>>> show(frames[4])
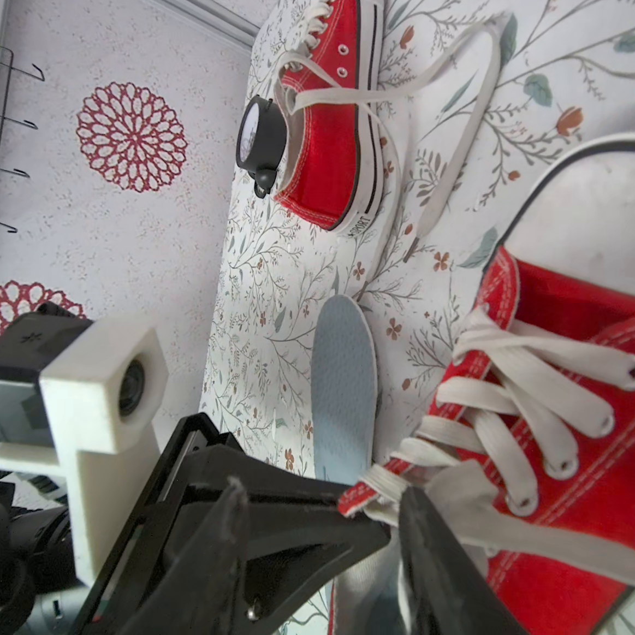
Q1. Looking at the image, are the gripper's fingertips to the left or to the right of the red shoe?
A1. left

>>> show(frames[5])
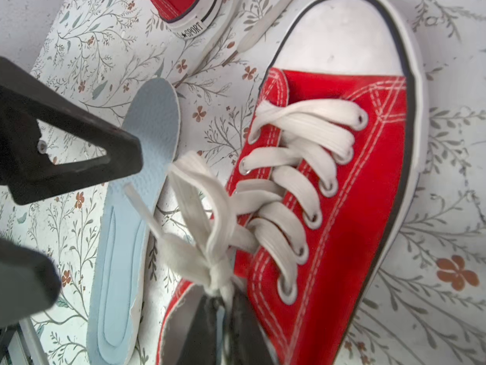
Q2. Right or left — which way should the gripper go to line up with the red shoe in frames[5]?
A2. right

